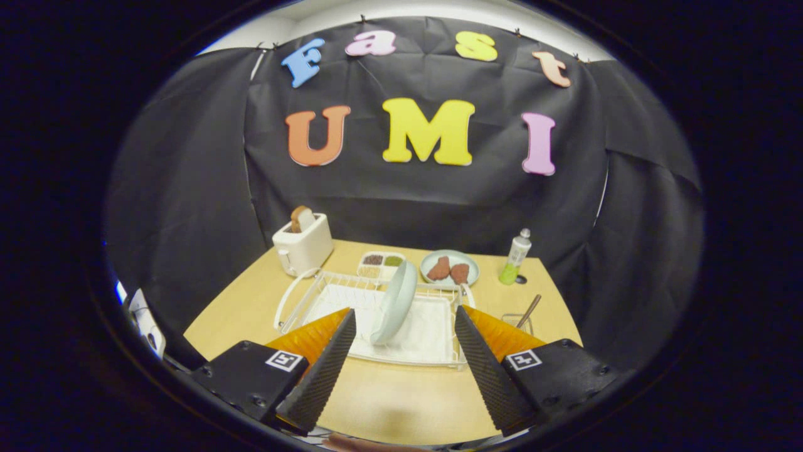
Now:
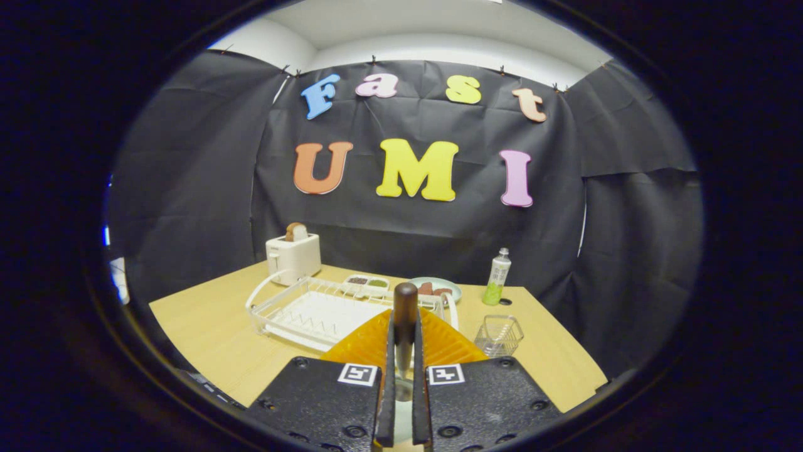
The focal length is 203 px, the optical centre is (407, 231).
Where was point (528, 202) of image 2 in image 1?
[550, 170]
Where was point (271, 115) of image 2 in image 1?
[252, 91]
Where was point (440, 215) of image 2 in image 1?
[455, 180]
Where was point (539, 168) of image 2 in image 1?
[562, 135]
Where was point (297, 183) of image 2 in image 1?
[293, 156]
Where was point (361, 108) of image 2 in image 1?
[355, 68]
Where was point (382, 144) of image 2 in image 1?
[385, 105]
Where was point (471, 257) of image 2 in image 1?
[488, 224]
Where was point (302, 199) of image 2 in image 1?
[302, 172]
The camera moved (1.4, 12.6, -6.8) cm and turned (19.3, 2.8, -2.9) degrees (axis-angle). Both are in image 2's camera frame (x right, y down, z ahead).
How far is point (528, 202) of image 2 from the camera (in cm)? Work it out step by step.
Match in image 1: (550, 170)
Lens distortion: too large to triangulate
Depth by eye ≈ 79.3 cm
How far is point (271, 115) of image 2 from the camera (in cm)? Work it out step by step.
Match in image 1: (252, 91)
Lens distortion: too large to triangulate
Depth by eye ≈ 77.4 cm
